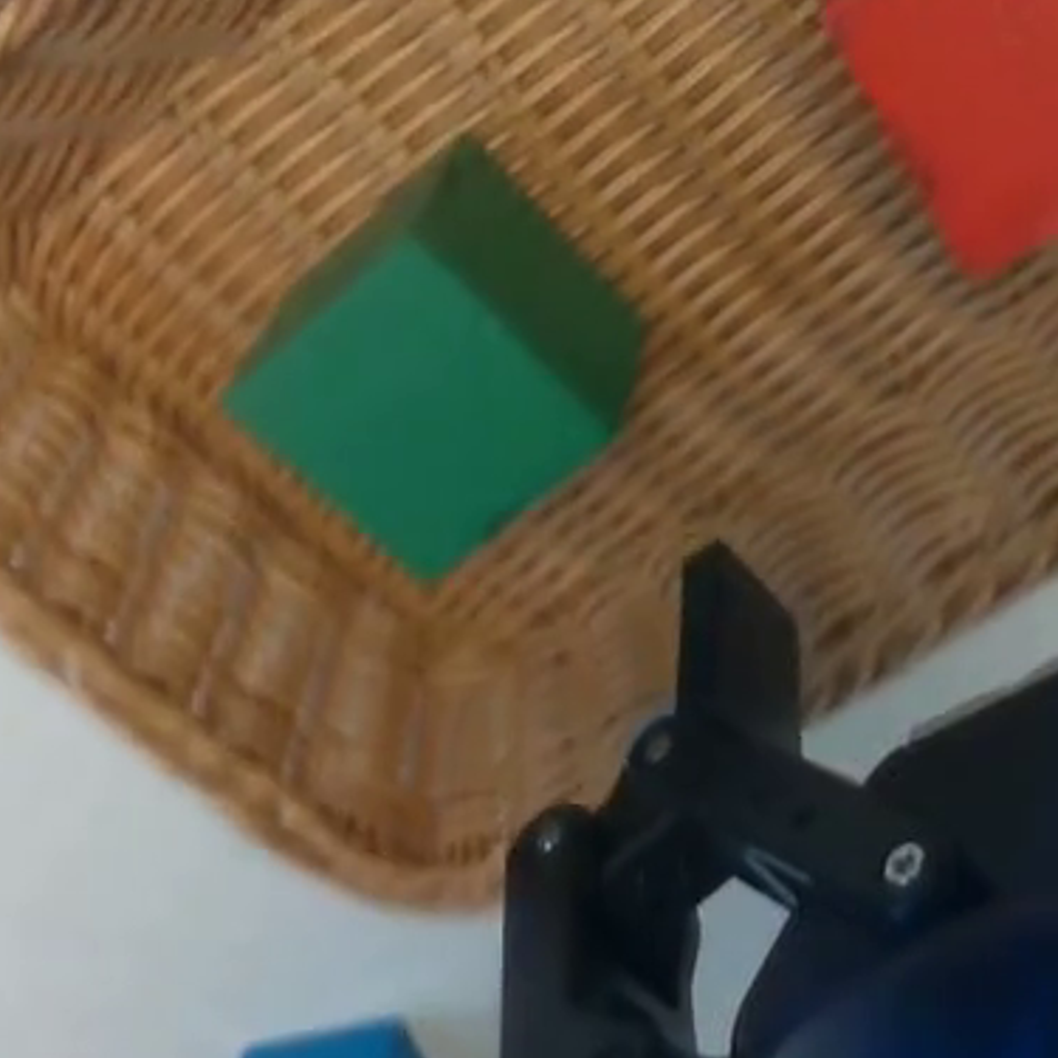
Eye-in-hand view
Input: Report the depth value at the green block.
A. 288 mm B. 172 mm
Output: A
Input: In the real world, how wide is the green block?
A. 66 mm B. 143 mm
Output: A
